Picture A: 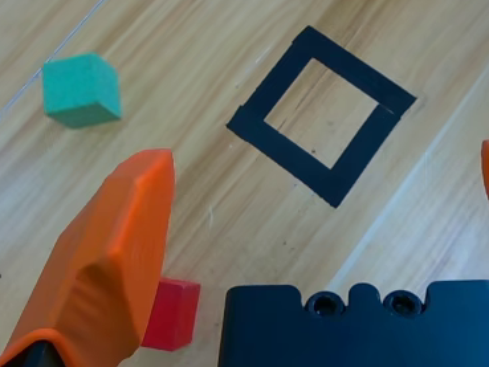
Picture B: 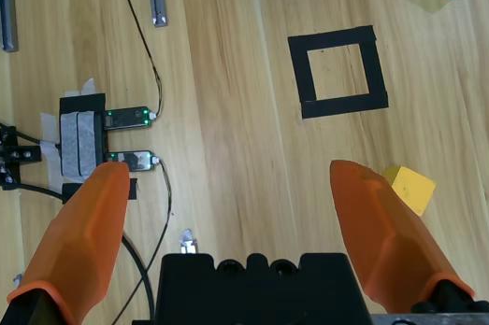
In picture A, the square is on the right.
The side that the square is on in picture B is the right.
